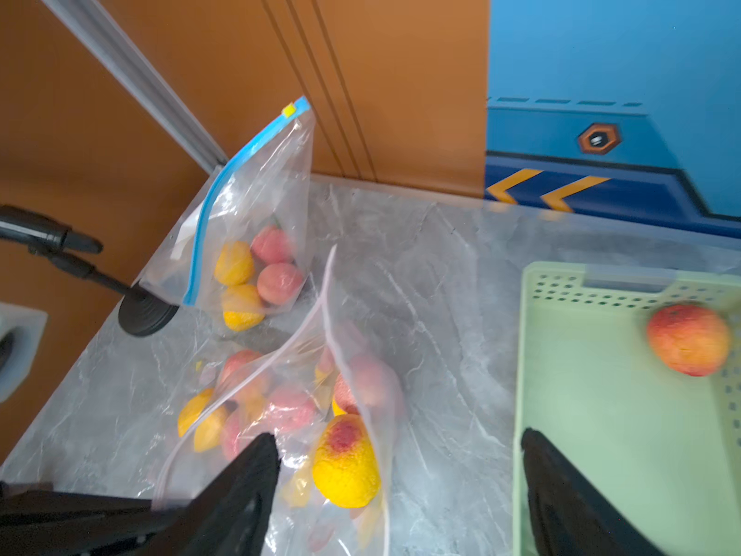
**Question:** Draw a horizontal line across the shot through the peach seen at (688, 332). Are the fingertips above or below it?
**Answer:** below

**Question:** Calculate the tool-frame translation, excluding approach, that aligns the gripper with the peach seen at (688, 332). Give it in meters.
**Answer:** 0.284 right; 0.100 down

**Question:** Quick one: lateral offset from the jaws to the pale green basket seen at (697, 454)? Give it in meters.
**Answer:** 0.295 right

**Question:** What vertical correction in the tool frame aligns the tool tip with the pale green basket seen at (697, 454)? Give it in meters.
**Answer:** 0.202 down

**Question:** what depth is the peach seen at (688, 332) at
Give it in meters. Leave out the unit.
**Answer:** 0.307

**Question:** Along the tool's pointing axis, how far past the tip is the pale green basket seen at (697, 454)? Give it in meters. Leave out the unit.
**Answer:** 0.141

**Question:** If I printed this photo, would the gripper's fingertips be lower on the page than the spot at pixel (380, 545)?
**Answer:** no

